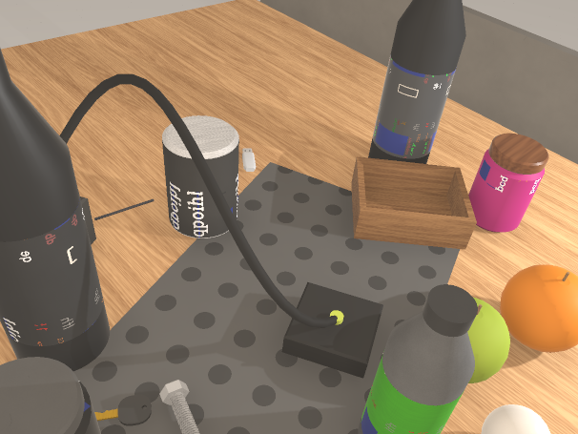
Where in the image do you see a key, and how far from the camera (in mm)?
[129, 411], 419 mm

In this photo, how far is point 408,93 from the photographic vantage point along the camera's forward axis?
1.975 ft

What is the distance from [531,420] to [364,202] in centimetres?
27.4

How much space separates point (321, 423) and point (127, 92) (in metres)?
0.570

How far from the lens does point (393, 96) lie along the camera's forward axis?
61.8 cm

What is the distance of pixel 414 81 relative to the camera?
59.2cm

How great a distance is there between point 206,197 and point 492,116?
21.62 inches

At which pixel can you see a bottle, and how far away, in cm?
[10,184], 32.2 cm

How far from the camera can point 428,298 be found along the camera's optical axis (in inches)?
12.45

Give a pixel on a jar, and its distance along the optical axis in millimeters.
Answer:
(506, 181), 574 millimeters

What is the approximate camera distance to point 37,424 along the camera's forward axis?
1.026ft

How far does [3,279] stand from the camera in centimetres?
36.7

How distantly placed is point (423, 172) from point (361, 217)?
0.407 ft

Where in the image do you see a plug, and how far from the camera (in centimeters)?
(248, 159), 68.0 centimeters

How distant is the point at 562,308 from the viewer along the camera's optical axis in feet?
1.477

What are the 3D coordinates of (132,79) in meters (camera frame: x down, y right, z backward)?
(-0.107, -0.122, -0.427)

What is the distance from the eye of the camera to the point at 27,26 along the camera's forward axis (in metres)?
2.563

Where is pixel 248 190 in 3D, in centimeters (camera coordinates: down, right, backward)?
(-3.2, -4.8, -64.6)
